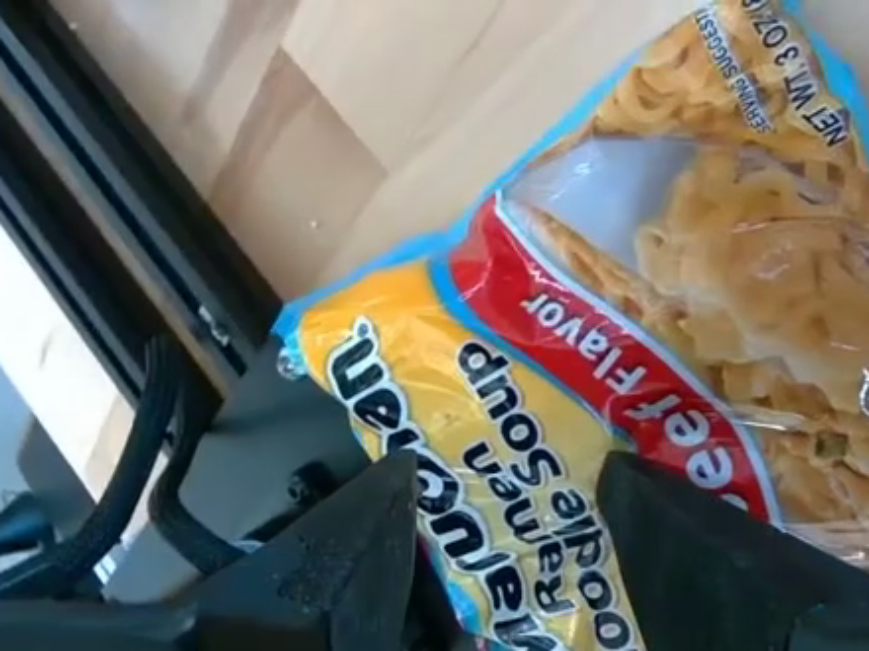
Q1. Lining up with the packet at 682,304 — what's the left/right and up/down move for the gripper, in cm? Round it.
A1. 3 to the right and 3 up

